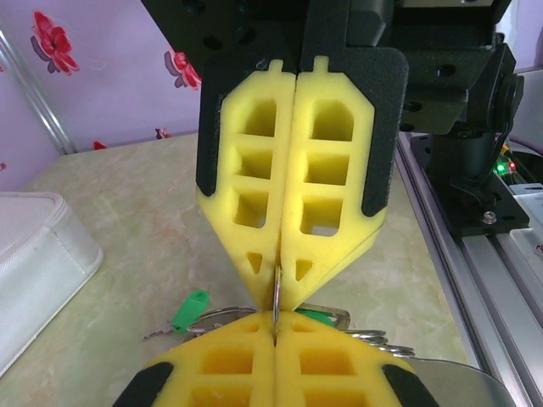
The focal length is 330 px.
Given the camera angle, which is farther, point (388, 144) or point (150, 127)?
point (150, 127)

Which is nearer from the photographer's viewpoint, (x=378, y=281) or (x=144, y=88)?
(x=378, y=281)

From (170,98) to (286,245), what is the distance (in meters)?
0.71

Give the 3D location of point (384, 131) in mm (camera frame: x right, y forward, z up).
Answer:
(27, 79, 17)

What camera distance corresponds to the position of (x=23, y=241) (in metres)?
0.33

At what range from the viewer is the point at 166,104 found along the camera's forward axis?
72.5cm

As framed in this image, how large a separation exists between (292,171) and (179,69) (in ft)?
2.22

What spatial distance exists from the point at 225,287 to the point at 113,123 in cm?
59.7

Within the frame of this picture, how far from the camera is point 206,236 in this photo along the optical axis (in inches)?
16.25

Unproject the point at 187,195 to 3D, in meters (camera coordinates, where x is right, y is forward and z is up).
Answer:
(-0.127, 0.501, 0.012)

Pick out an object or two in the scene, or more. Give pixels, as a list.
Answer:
- keyring (277, 292)

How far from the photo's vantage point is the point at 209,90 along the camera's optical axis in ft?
0.29

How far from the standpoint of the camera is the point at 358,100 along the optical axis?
0.261 ft

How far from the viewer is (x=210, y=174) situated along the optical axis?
9.1 centimetres

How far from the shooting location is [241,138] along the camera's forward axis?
0.09 meters

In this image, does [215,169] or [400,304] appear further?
[400,304]

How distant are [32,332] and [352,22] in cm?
39.9

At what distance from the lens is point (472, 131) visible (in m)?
0.34
